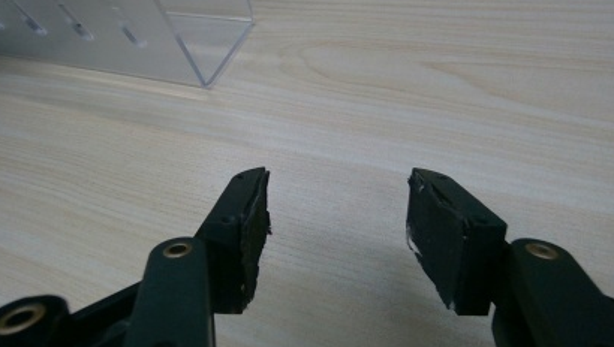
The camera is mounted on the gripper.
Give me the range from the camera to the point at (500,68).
17.1 centimetres
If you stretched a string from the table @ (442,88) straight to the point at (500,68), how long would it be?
3.4 centimetres
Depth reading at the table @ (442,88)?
16.9 centimetres
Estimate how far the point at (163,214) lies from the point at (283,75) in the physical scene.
10.2 centimetres
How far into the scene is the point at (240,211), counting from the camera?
7.5 centimetres
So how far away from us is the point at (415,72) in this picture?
17.8 centimetres
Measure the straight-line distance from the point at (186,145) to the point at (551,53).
20.1 centimetres
